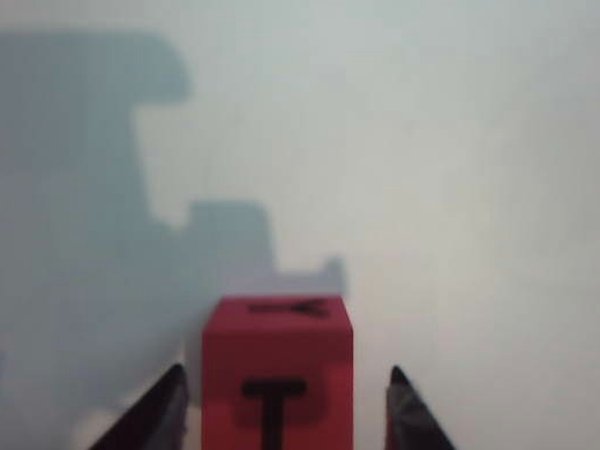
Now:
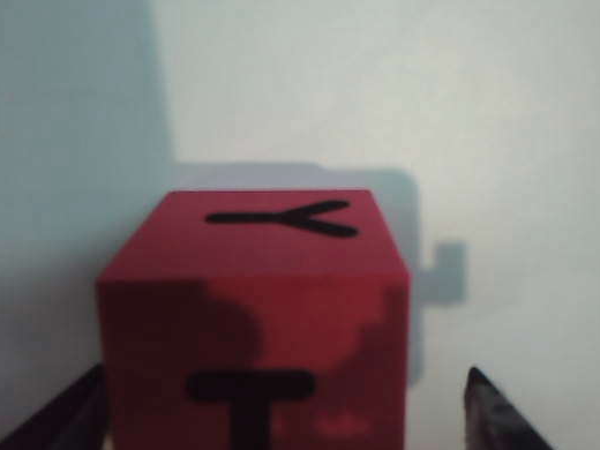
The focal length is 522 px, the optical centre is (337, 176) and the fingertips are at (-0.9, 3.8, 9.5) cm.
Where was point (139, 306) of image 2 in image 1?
[225, 347]
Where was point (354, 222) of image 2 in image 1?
[330, 310]
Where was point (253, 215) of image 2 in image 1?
[274, 307]
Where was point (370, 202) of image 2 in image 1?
[340, 301]
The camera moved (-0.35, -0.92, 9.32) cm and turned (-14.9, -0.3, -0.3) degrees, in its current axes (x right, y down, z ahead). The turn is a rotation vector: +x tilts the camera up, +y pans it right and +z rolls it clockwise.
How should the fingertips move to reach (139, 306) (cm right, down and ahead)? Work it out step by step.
Match in image 1: (225, 347)
Lens distortion: small
Corrected for the turn = (225, 347) rotated by (14.9, 0.3, 0.3) degrees = (233, 205)
Shift in y = 205 - 306 = -101 px
Pixels from centre = 205 - 176 = 29 px
Depth = (focal length * move down - pixels from centre * move ahead) / shift = (522 * (-0.92) - 29 * 9.32) / (-101) = (-480.24 - 270.28) / (-101) = -750.52 / (-101) = 7.4 cm
Right of the camera = (x - centre x) * depth / focal length = (139 - 337) * 7.4 / 522 = -2.8 cm
Down from the camera = (y - centre y) * depth / focal length = (306 - 176) * 7.4 / 522 = 1.8 cm
Offset = (right, down, depth) - fingertips = (-2.8, 1.8, 7.4) - (-0.9, 3.8, 9.5) = (-1.9, -2.0, -2.1) cm
If I closed now, would that point be between the fingertips? no
